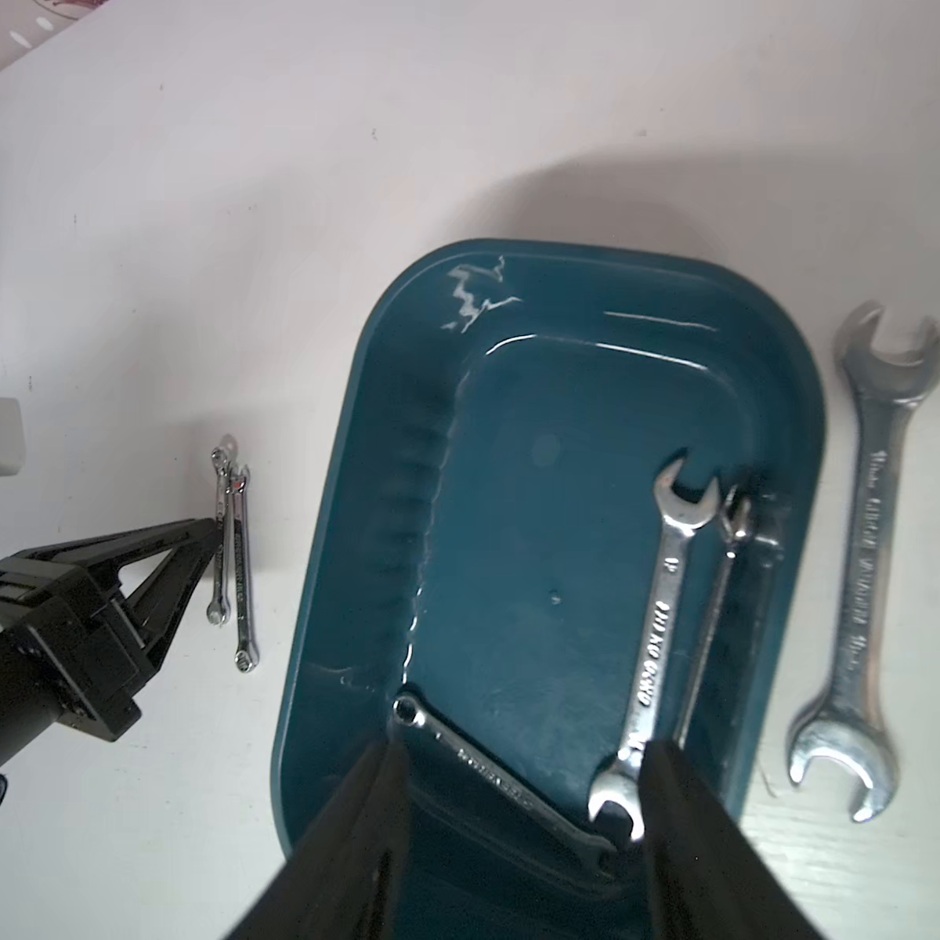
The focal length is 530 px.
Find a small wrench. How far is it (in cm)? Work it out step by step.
Location: (685, 517)
Edge pixels: (615, 804), (685, 500)
Span in pixels = √((685 - 615)² + (804 - 500)²) = 312 px
True span ≈ 12.2 cm
Depth = focal length × true span / span in pixels = 530 × 12.2 / 312 = 20.7 cm
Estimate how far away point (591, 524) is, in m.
0.233
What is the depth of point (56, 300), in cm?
38.9
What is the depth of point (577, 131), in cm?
24.8
